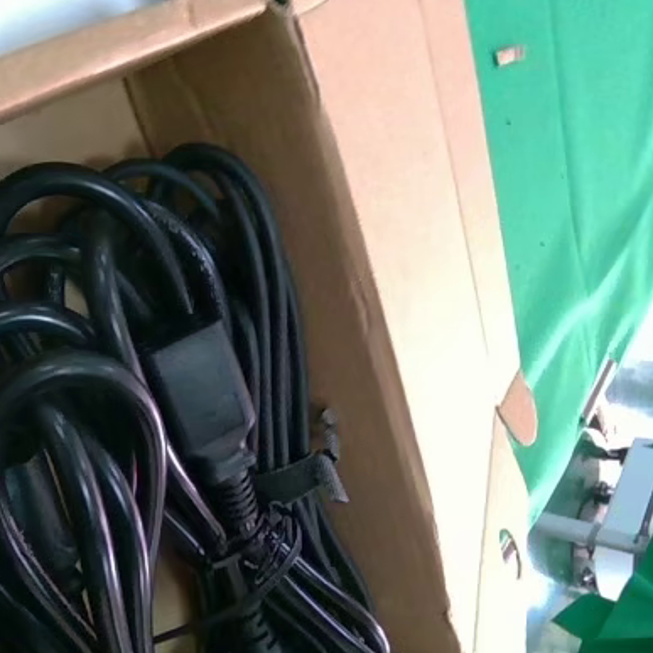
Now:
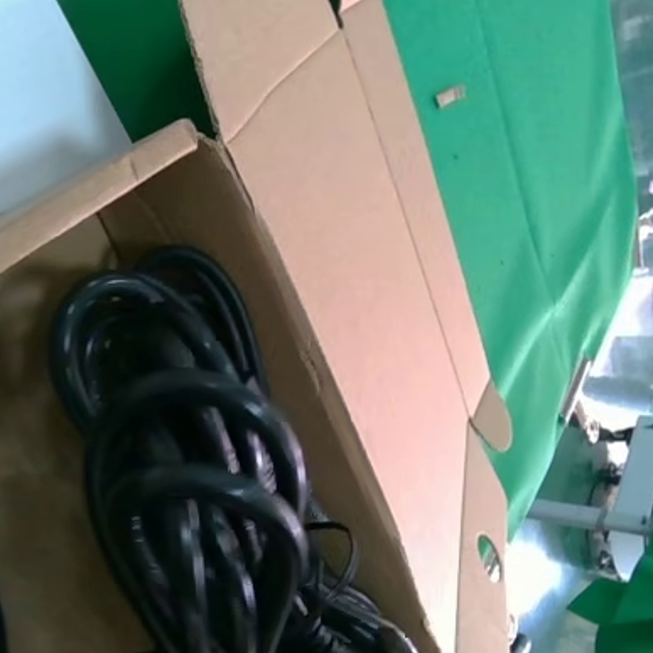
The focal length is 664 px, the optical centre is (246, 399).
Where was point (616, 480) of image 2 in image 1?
[606, 498]
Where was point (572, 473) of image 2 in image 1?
[565, 487]
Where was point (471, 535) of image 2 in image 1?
[493, 528]
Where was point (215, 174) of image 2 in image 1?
[279, 52]
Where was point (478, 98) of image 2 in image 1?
[537, 65]
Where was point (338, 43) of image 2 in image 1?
out of view
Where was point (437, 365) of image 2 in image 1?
[471, 342]
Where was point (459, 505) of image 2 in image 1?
[483, 492]
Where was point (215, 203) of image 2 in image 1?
[274, 90]
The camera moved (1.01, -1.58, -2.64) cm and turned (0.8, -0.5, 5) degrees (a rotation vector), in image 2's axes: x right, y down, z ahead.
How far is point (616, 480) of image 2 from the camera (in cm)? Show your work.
Same point in image 1: (606, 498)
Lens distortion: small
Without the rotation = (606, 498) rotated by (-0.8, 0.5, -5) degrees = (622, 476)
Disparity in x = 622 − 616 = 6 px, too small to triangulate
Estimated depth ≈ 323.8 cm
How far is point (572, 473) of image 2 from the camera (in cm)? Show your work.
Same point in image 1: (565, 487)
Lens distortion: small
Without the rotation = (565, 487) rotated by (-0.8, 0.5, -5) degrees = (580, 468)
Disparity in x = 580 − 572 = 8 px, too small to triangulate
Estimated depth ≈ 285.9 cm
